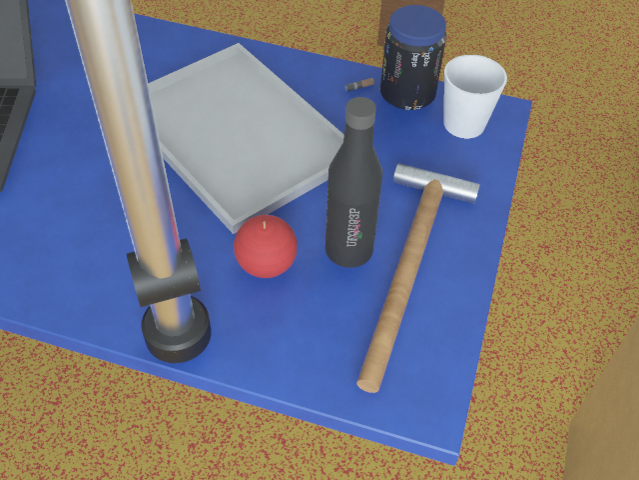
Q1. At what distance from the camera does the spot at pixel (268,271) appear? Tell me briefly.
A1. Estimated at 87.3cm.

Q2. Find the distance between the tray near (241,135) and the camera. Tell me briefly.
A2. Around 105.7cm.

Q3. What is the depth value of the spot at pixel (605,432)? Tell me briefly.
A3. Maybe 144.9cm.

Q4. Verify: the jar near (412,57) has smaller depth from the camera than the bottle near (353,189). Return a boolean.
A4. false

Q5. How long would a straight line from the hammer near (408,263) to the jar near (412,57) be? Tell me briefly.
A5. They're about 30.3cm apart.

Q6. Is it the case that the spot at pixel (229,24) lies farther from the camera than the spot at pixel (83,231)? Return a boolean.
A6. true

